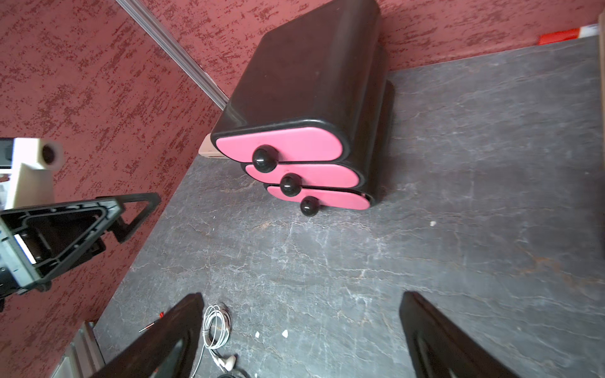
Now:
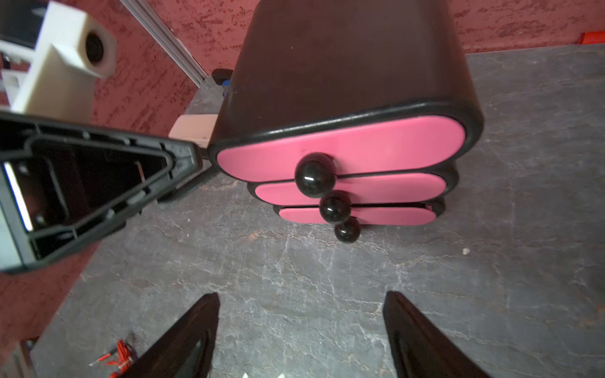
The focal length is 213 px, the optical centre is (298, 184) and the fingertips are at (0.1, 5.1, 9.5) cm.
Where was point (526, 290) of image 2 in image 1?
[479, 250]
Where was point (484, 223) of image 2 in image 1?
[448, 199]
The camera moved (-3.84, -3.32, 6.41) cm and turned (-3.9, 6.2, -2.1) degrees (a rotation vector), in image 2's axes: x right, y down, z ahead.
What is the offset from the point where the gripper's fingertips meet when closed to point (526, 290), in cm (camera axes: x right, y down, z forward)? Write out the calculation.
In image 1: (479, 250)
Lens distortion: small
Without the rotation = (479, 250) rotated by (3.9, -6.2, 2.1) degrees = (438, 235)
Parallax in x = 438 - 526 = -88 px
Pixels from centre = 438 - 298 = 140 px
Depth = (focal length · move right - pixels from centre · move ahead) / parallax = (213 · (-3.84) - 140 · 6.41) / (-88) = (-817.92 - 897.4) / (-88) = -1715.32 / (-88) = 19.5 cm
Right of the camera ≈ 21.0 cm
Down from the camera ≈ 9.1 cm
From the fingertips = (right, down, depth) - fingertips = (21.0, 9.1, 19.5) - (0.1, 5.1, 9.5) = (20.9, 4.0, 10.0) cm
Between the fingers? no
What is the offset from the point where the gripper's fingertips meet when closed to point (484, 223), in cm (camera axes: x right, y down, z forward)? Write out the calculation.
In image 1: (448, 199)
Lens distortion: small
Without the rotation = (448, 199) rotated by (3.9, -6.2, 2.1) degrees = (415, 189)
Parallax in x = 415 - 484 = -69 px
Pixels from centre = 415 - 298 = 117 px
Depth = (focal length · move right - pixels from centre · move ahead) / parallax = (213 · (-3.84) - 117 · 6.41) / (-69) = (-817.92 - 749.97) / (-69) = -1567.89 / (-69) = 22.7 cm
Right of the camera ≈ 19.9 cm
Down from the camera ≈ 3.9 cm
From the fingertips = (right, down, depth) - fingertips = (19.9, 3.9, 22.7) - (0.1, 5.1, 9.5) = (19.8, -1.2, 13.2) cm
Between the fingers? no
